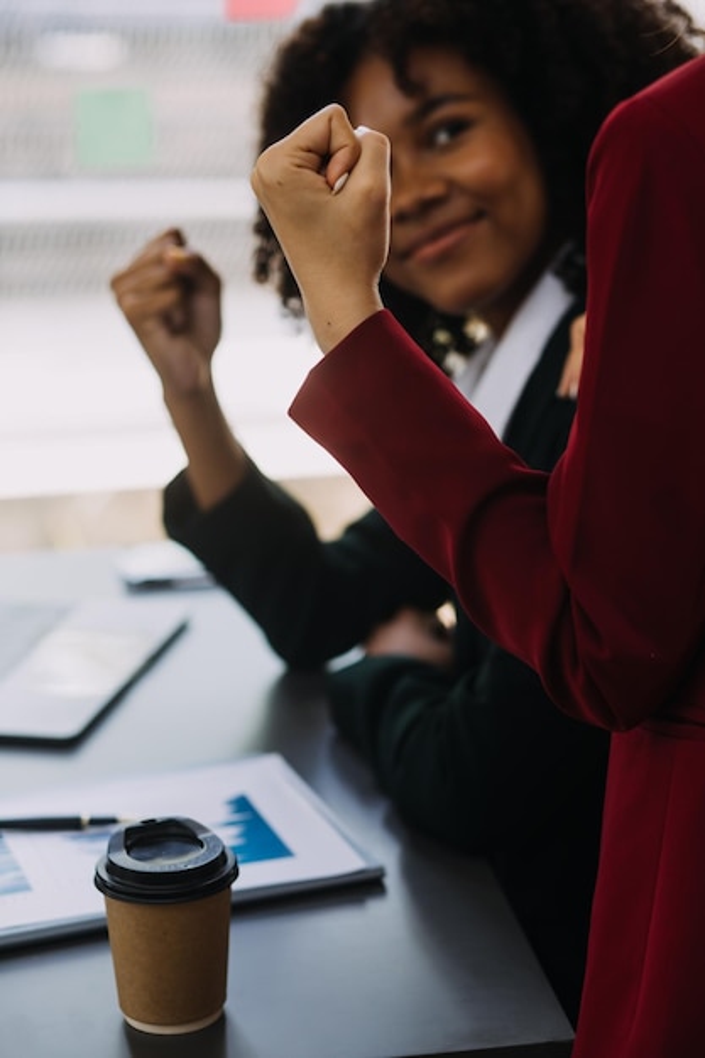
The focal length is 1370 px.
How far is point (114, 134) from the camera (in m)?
2.55
